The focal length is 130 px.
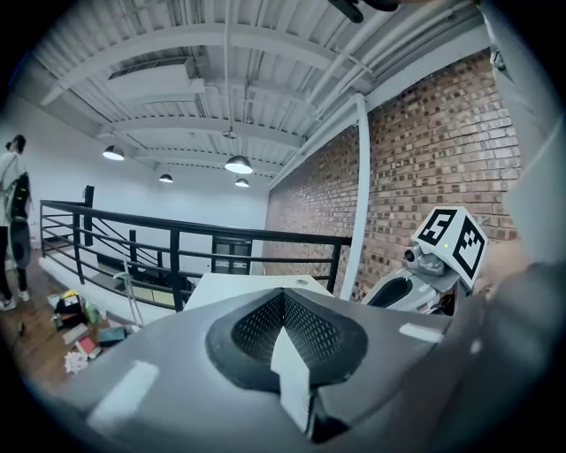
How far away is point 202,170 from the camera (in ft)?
16.192

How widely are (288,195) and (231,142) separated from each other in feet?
7.282

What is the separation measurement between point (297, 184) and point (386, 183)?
2.169 metres

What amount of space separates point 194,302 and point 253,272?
6.070 meters

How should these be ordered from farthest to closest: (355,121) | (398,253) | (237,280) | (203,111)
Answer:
(203,111)
(355,121)
(398,253)
(237,280)

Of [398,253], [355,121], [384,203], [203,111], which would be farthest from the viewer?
[203,111]

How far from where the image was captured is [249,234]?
0.980 metres

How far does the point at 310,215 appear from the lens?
2.224 m

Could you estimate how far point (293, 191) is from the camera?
3.187 meters

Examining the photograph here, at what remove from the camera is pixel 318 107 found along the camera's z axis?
141.6cm

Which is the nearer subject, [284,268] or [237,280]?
[237,280]

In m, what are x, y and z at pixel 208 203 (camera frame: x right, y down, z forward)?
(-3.106, -0.879, 5.106)

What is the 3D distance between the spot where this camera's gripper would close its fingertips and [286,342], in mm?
308

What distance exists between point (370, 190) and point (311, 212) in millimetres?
1155

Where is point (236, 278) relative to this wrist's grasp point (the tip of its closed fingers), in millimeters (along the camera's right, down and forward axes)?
(-246, 224, 527)

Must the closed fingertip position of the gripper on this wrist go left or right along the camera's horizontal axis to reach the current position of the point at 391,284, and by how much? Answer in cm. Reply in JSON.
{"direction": "right", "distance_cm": 15.7}

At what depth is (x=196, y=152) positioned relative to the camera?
147.31 inches

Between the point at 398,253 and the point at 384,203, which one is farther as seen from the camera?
the point at 384,203

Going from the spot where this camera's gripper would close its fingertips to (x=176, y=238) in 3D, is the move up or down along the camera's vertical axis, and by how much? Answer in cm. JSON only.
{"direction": "down", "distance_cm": 5.5}

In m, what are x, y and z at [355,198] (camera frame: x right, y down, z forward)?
(0.770, -0.270, 1.296)

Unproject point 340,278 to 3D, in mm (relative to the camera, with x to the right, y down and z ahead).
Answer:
(648, 607, 1367)

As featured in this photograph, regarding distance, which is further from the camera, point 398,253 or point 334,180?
point 334,180

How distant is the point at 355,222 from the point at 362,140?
2.510ft

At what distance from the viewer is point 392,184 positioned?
35.00 inches

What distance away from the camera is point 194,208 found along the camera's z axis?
16.192 feet

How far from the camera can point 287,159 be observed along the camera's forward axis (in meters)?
4.123

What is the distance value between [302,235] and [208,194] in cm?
532.1
